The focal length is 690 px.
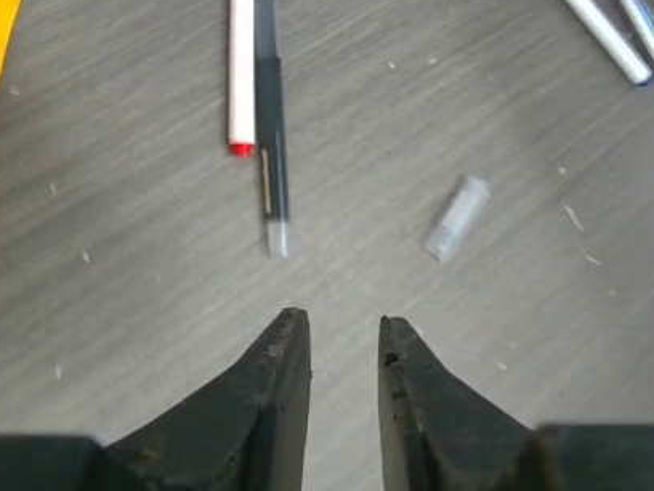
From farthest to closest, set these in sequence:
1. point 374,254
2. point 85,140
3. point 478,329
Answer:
point 478,329, point 374,254, point 85,140

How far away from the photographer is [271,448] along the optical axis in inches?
3.20

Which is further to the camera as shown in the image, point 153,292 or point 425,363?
point 153,292

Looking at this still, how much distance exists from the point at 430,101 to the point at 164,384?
0.168m

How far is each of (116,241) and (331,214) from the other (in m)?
0.089

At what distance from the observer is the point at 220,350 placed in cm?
27.9

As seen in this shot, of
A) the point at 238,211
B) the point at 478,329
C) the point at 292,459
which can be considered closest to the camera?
the point at 292,459

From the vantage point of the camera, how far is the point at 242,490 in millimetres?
63

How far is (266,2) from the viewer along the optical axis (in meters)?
0.278

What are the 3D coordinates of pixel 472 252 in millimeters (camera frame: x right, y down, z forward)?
(69, 3, 327)

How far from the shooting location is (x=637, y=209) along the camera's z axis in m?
0.371

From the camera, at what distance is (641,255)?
14.69 inches

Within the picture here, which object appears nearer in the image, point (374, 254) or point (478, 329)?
point (374, 254)

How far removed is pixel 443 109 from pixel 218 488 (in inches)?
11.23

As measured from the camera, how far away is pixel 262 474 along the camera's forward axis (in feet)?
0.244

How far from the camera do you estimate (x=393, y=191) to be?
1.013ft

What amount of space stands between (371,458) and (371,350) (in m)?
0.048

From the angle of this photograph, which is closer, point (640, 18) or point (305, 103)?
point (305, 103)

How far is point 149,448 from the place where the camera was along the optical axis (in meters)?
0.076

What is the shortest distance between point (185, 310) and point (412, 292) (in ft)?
0.338

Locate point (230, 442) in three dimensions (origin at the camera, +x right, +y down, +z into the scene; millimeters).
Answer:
(-11, 22, 77)

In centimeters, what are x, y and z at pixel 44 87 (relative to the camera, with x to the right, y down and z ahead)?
(-10.1, -5.7, 25.0)

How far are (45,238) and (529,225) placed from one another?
8.69 inches
